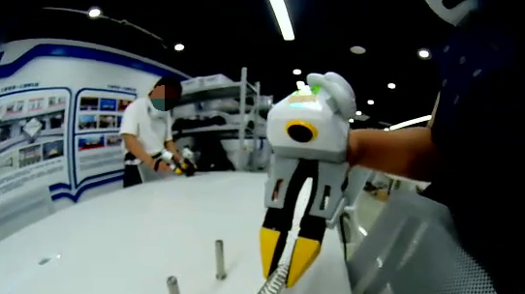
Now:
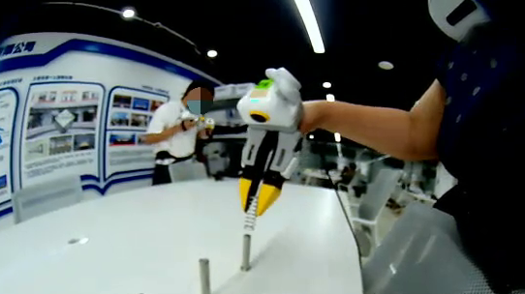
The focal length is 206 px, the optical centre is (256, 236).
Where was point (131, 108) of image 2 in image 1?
[98, 110]
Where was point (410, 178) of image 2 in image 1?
hidden
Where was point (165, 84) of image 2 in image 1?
[132, 82]
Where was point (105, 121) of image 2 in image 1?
[72, 125]
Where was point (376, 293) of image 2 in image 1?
[363, 288]
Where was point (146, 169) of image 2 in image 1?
[116, 171]
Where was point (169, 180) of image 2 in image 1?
[139, 181]
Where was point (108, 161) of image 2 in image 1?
[78, 166]
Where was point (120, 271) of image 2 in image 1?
[92, 290]
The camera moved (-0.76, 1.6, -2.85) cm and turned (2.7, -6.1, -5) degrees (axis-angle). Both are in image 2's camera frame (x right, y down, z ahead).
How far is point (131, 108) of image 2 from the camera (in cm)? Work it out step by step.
Match in image 1: (98, 110)
Lens distortion: too large to triangulate
Depth ≈ 172.2 cm
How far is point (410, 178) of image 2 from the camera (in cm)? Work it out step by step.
Match in image 1: hidden, so can't triangulate
Depth ≈ 372.3 cm
